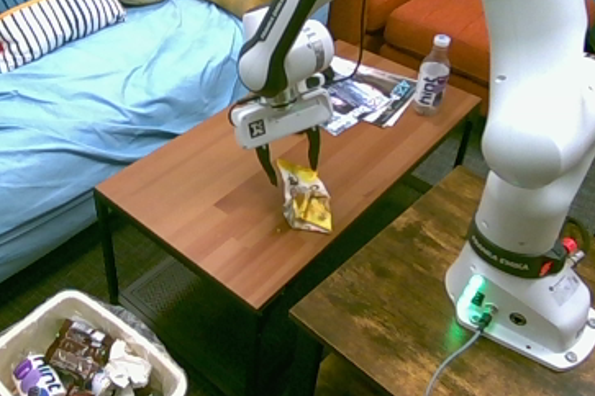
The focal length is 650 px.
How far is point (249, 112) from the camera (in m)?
1.202
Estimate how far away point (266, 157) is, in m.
1.246
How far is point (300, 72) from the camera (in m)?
1.073
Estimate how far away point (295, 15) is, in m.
0.967
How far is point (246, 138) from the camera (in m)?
1.212
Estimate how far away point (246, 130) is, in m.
1.208
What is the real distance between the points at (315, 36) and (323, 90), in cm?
17.1
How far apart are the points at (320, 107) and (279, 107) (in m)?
0.092
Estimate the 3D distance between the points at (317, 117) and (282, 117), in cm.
7.2
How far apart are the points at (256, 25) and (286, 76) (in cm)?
14.3
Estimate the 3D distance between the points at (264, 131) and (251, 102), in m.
0.062
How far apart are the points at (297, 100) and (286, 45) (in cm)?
24.7
